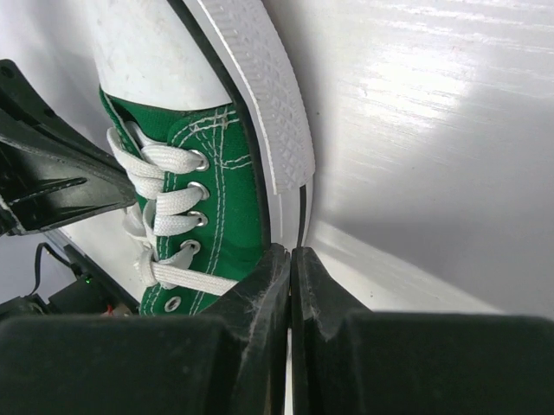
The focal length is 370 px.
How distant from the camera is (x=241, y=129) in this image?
129 mm

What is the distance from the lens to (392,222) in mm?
141

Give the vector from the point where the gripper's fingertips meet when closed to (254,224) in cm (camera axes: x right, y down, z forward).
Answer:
(-1.5, -1.1, 0.8)

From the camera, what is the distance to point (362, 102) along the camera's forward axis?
0.125 metres

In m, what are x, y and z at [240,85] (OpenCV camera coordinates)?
(-0.012, -0.039, 0.119)

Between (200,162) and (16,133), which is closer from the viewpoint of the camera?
(200,162)

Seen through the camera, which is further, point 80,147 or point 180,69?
point 80,147

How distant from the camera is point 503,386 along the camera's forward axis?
0.029 meters

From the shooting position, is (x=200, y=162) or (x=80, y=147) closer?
(x=200, y=162)

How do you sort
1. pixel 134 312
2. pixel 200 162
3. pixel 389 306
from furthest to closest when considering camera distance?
pixel 134 312 > pixel 389 306 > pixel 200 162

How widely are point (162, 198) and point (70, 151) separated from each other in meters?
0.118

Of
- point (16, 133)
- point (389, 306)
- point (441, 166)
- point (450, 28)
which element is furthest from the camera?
point (16, 133)

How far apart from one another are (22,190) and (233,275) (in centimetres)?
16.4

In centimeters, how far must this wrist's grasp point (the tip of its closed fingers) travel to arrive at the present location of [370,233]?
3.3

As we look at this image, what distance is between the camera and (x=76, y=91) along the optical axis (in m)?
0.283

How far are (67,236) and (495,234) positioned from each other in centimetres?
61.3

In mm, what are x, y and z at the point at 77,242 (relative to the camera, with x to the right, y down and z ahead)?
(-292, 51, 561)

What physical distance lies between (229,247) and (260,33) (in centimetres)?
9.2

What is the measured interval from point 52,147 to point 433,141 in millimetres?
220

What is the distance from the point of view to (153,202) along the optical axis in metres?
0.170

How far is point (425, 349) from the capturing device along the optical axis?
0.031 m

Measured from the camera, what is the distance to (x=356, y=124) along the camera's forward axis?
0.427 feet

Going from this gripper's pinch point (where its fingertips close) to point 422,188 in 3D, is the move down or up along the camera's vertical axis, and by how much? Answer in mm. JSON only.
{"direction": "up", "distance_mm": 24}

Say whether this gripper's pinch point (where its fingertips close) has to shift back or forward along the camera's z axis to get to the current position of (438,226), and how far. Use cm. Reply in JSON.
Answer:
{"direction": "back", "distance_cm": 2.2}

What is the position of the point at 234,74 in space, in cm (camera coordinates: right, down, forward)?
(-1.3, -4.2, 11.7)

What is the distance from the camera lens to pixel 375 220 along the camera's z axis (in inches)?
5.74
